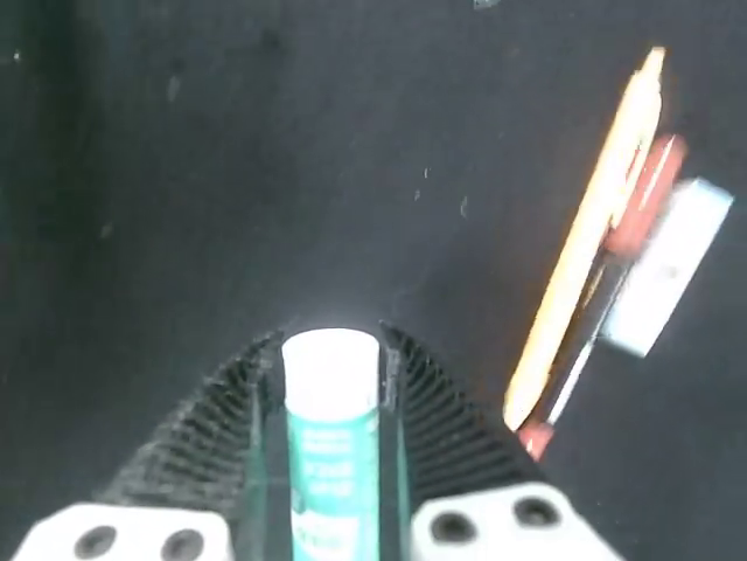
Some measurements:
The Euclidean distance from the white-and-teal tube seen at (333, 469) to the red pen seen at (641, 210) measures 14.1cm.
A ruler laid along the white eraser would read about 6.7cm.
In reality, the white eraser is 2.1cm wide.
